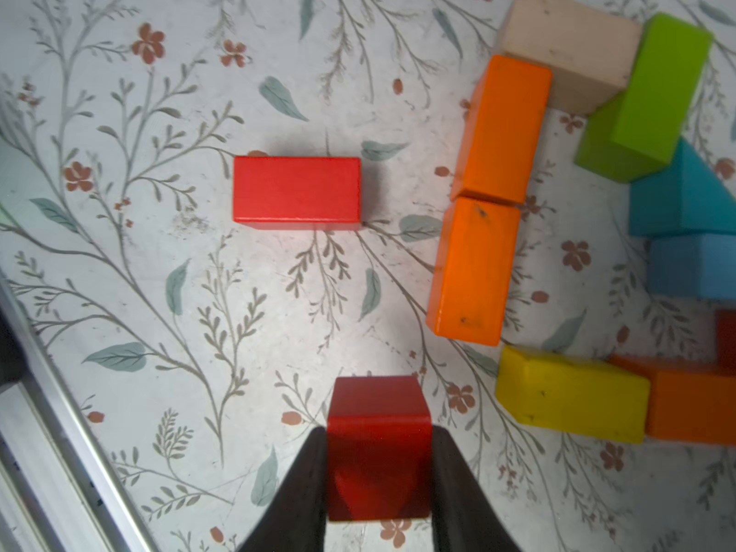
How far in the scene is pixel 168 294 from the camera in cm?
17.1

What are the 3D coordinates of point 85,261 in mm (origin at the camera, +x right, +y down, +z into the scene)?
(-150, -8, 173)

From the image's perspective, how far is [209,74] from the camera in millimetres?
169

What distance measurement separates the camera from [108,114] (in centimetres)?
17.2

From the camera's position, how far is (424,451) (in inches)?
3.08

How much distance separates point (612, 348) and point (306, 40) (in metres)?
0.229

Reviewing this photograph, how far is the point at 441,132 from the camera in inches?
6.51

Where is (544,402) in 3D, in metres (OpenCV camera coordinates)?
(0.081, 0.053, 0.138)

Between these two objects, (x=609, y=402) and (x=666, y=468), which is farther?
(x=666, y=468)

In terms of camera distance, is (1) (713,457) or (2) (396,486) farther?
(1) (713,457)

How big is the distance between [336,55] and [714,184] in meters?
0.193

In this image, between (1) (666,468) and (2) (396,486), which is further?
(1) (666,468)

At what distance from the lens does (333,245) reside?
168 mm

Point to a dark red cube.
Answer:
[376,407]

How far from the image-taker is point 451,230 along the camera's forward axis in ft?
0.458

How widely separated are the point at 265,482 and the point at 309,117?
184 mm

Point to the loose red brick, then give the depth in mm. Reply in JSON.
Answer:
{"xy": [297, 191], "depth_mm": 140}

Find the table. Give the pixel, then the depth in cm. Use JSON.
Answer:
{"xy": [146, 295], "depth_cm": 17.2}

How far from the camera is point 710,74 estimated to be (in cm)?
16.0

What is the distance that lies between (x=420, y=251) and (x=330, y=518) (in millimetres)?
124
